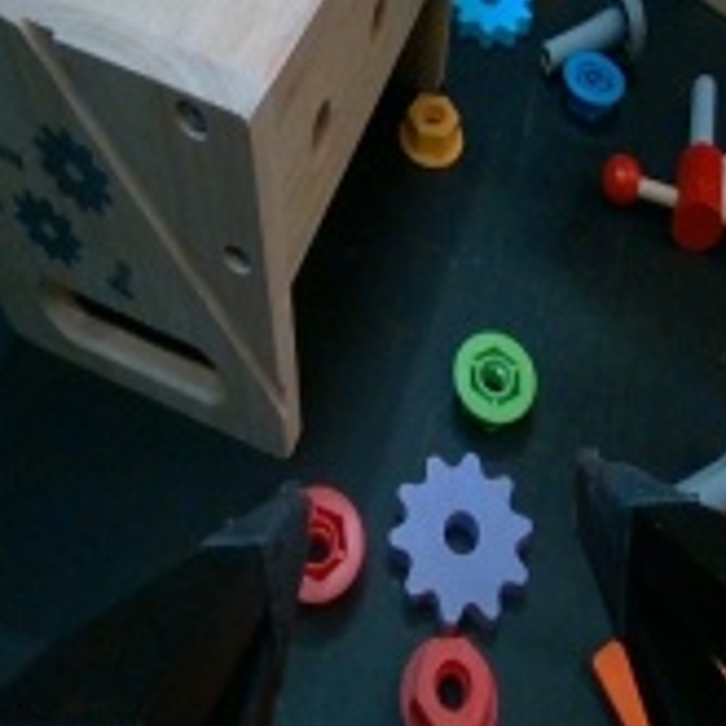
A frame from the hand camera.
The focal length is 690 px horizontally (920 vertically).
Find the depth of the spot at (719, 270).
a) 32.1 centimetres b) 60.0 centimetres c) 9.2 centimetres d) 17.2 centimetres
a
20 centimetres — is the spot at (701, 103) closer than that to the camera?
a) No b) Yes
a
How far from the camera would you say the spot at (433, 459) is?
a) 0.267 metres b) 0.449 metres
a
